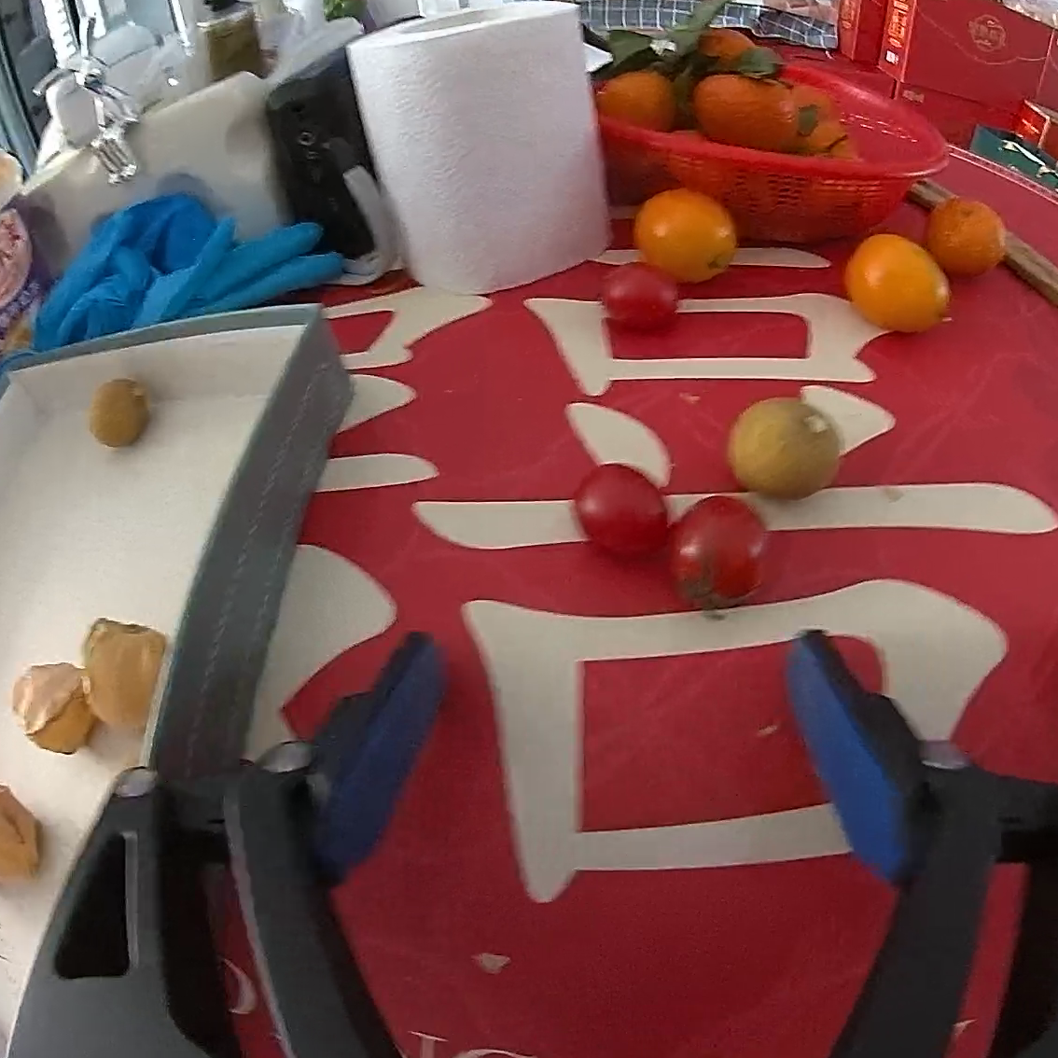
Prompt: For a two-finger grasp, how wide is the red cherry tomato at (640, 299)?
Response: 2.4 centimetres

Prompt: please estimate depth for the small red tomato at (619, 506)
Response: 12.4 centimetres

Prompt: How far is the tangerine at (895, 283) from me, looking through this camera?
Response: 16.4 centimetres

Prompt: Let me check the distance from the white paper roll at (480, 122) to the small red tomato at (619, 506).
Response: 12.6 centimetres

